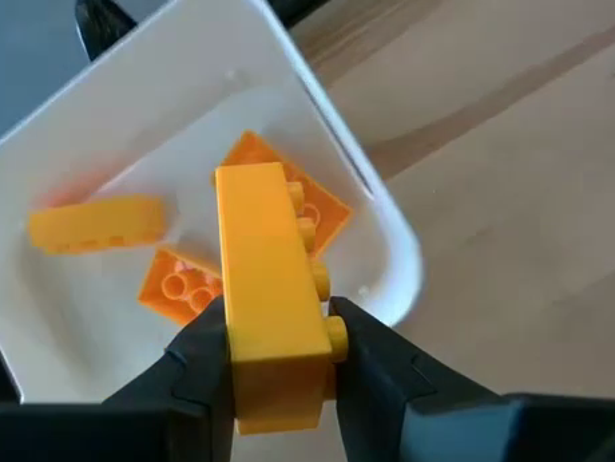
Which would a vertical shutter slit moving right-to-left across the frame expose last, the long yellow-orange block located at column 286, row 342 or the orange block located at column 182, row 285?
The orange block

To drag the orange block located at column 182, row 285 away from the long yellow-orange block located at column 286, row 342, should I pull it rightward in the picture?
No

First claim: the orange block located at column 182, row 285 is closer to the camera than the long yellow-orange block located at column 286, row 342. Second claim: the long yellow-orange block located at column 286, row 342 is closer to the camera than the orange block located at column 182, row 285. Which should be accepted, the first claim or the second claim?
The second claim

